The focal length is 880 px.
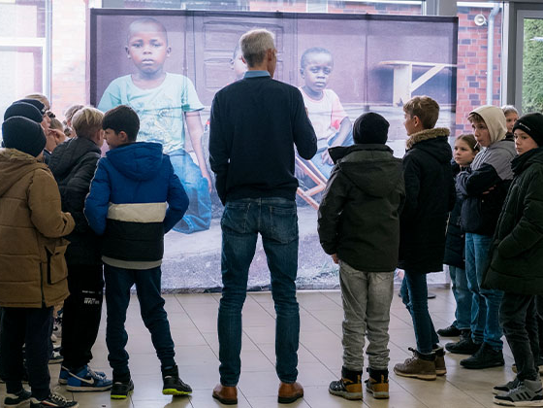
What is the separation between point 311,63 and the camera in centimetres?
737

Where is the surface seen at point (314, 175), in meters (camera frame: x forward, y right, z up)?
(7.45, 0.36, 0.24)

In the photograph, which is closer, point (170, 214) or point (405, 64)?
point (170, 214)

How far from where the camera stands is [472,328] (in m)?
5.35

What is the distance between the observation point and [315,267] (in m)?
7.48

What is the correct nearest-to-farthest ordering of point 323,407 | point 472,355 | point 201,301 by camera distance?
point 323,407 < point 472,355 < point 201,301

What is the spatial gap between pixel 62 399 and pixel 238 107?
1606 millimetres

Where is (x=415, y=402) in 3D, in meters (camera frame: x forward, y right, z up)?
(4.34, 0.71, -0.97)

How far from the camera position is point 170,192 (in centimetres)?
436

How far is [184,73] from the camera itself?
23.5 ft

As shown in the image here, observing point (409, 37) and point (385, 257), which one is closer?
point (385, 257)

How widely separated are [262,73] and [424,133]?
99cm

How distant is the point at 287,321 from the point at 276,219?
504mm

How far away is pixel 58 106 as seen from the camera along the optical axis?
285 inches

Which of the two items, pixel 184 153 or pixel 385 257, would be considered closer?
pixel 385 257

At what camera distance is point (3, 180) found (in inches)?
154

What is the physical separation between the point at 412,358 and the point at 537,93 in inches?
180

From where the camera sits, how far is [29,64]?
23.3ft

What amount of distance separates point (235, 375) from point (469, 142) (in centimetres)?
208

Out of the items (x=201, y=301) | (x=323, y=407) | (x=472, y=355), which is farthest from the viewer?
(x=201, y=301)

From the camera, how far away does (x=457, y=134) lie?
25.5 ft

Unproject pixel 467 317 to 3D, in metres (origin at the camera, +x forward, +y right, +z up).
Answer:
(5.53, 1.23, -0.71)

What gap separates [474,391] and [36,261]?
231 cm
